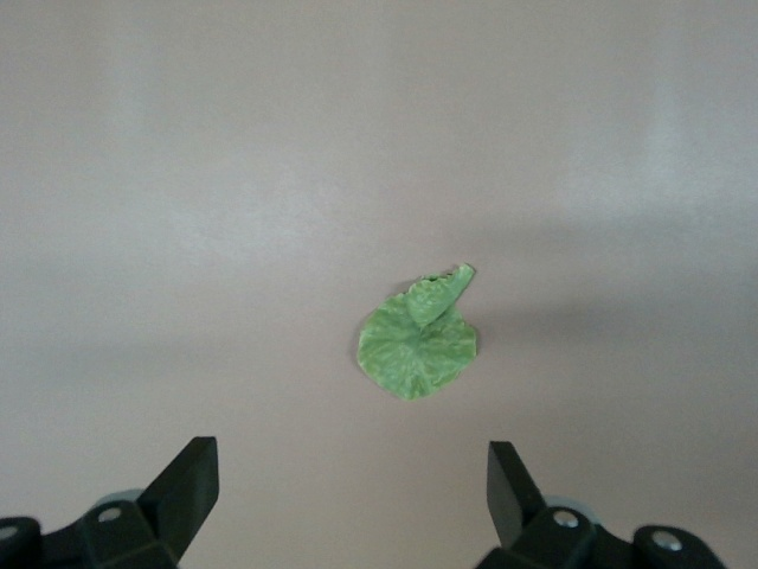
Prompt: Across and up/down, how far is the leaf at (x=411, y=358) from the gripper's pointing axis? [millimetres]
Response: Move the gripper 38 mm right and 32 mm down.

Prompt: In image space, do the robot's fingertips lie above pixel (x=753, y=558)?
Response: Yes.

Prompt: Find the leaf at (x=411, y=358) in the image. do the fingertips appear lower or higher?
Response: The fingertips are lower in the image.

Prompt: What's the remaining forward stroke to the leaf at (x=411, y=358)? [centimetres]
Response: 29.0 cm in the pointing direction.

